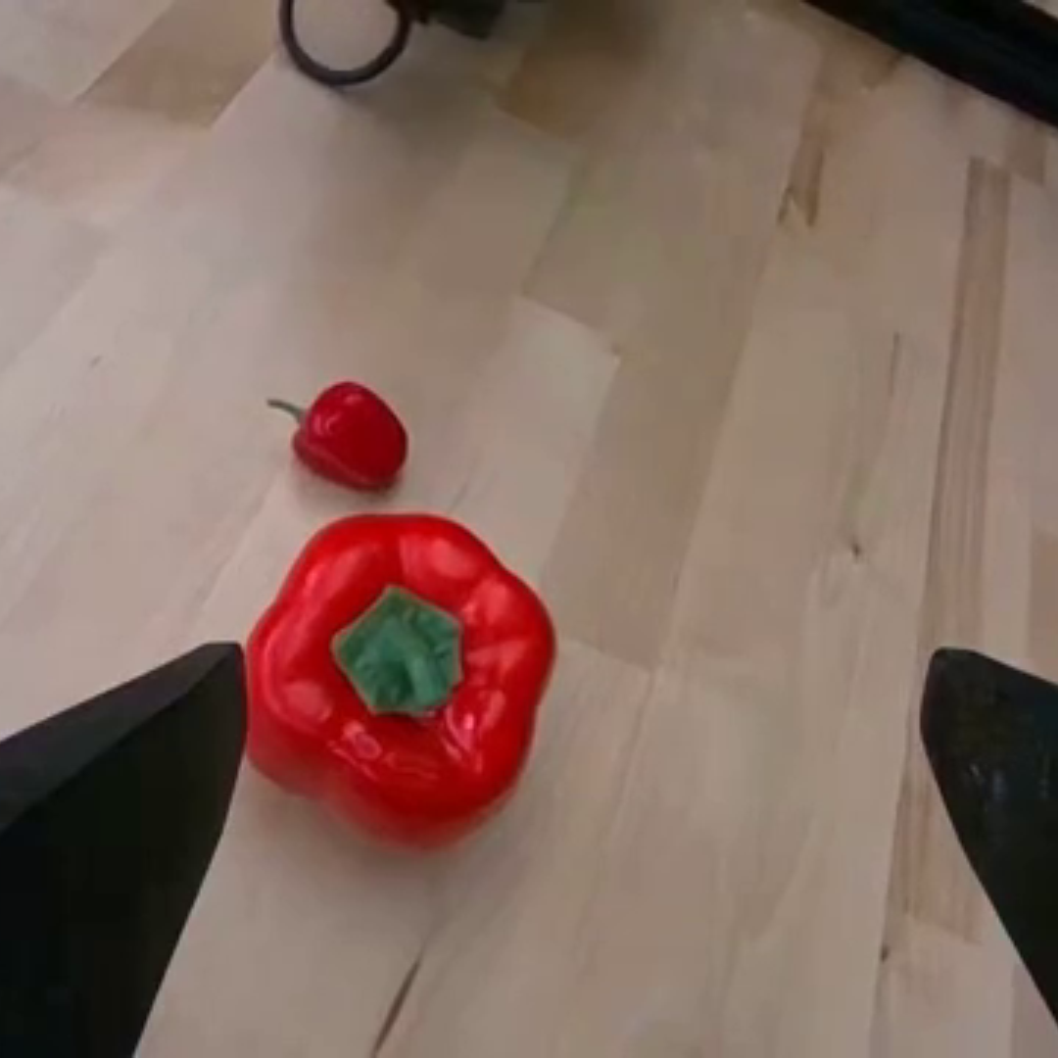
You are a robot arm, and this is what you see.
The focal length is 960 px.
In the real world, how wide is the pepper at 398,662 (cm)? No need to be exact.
roughly 7 cm

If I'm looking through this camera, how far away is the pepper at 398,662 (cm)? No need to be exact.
roughly 21 cm

